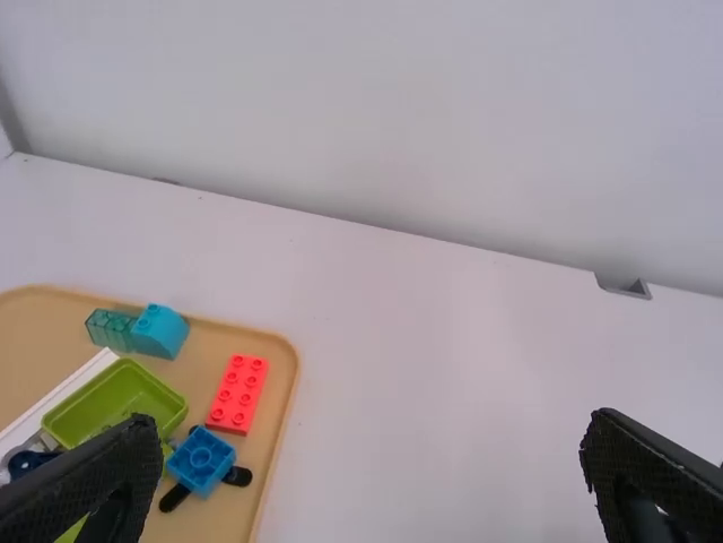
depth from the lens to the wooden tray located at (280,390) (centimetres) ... 36
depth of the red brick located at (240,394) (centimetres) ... 34
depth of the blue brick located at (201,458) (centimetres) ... 29
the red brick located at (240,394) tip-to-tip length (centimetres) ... 6
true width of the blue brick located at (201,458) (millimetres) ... 38
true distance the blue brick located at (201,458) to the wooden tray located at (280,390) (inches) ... 3
